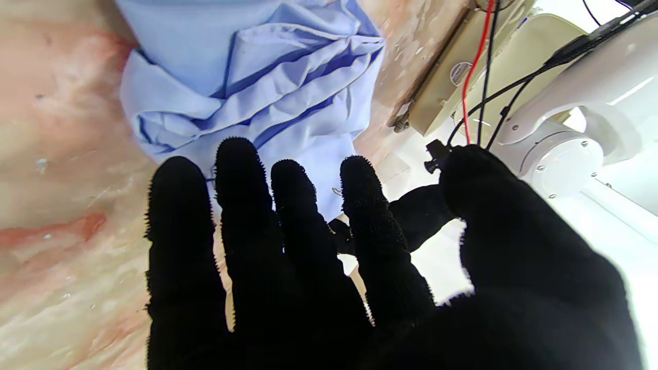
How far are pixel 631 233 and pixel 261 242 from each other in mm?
1304

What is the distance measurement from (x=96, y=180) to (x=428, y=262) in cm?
66.6

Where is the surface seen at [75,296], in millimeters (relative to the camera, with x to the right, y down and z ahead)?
(-189, 82, 204)

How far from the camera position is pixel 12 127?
0.363ft

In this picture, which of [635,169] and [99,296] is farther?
[635,169]

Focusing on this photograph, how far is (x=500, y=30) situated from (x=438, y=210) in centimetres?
30.1

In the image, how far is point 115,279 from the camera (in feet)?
0.745

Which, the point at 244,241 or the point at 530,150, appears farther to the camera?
the point at 530,150

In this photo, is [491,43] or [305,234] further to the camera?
[491,43]

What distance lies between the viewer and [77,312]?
21.7 centimetres

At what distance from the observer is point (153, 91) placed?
0.424 feet

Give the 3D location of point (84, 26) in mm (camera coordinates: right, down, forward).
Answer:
(-97, -62, 108)

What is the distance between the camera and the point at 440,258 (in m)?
0.690

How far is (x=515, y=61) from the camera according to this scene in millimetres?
580

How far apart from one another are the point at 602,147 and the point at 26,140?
0.442 m

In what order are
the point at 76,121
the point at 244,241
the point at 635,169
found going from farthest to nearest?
the point at 635,169 > the point at 76,121 > the point at 244,241

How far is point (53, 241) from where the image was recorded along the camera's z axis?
16.0 centimetres

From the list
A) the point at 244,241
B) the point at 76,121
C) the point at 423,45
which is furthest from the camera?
the point at 423,45

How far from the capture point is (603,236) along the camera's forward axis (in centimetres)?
87.0

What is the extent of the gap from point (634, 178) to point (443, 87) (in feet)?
3.292

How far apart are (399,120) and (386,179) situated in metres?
0.225

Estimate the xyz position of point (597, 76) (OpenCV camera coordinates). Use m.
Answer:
(0.247, -0.101, 0.257)

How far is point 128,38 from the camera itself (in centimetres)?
12.2
